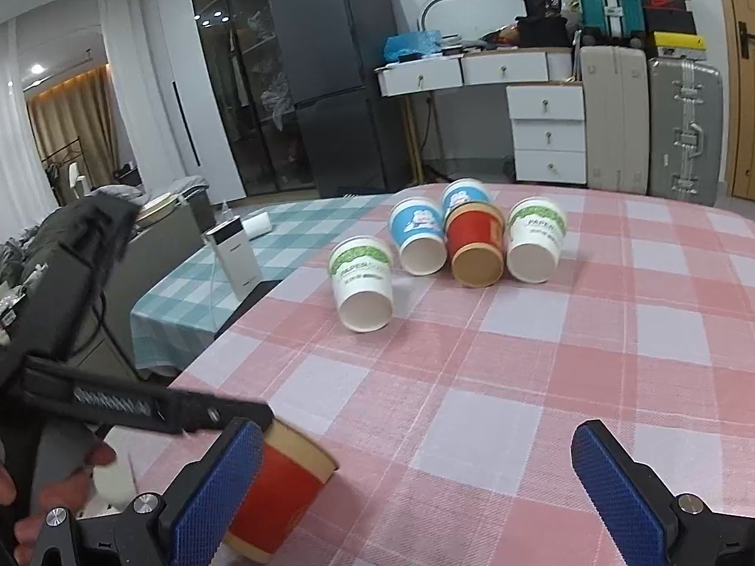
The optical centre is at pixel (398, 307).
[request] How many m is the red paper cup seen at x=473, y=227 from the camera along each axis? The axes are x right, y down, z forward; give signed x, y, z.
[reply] (0.061, -0.101, 0.395)
